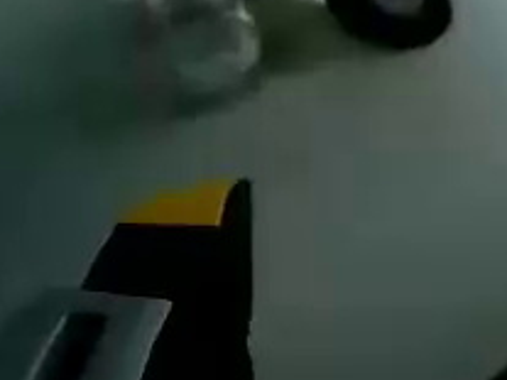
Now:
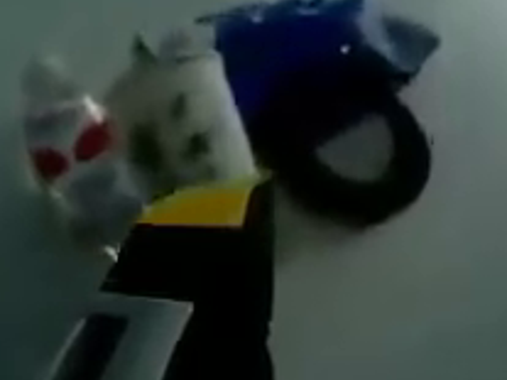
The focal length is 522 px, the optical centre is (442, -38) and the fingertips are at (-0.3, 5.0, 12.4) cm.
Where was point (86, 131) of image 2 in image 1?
out of view
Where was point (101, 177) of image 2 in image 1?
out of view
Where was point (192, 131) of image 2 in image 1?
out of view
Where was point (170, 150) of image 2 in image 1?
out of view
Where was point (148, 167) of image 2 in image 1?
out of view
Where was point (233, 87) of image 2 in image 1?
out of view
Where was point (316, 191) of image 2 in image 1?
[361, 21]
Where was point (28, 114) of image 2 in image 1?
out of view
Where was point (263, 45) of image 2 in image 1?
out of view
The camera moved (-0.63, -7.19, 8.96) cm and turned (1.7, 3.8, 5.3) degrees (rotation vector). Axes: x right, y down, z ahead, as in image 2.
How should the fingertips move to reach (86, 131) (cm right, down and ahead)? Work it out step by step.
In image 1: out of view, so can't triangulate
Depth ≈ 20.3 cm
Right of the camera ≈ -17.5 cm
Down from the camera ≈ 8.3 cm
From the fingertips = (right, down, depth) - fingertips = (-17.5, 8.3, 20.3) - (-0.3, 5.0, 12.4) = (-17.2, 3.3, 7.9) cm
Between the fingers? no
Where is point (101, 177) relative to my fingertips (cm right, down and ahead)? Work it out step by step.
In image 1: out of view, so can't triangulate
Depth ≈ 18.9 cm
Right of the camera ≈ -15.9 cm
Down from the camera ≈ 10.0 cm
From the fingertips = (right, down, depth) - fingertips = (-15.9, 10.0, 18.9) - (-0.3, 5.0, 12.4) = (-15.6, 5.0, 6.5) cm
Between the fingers? no
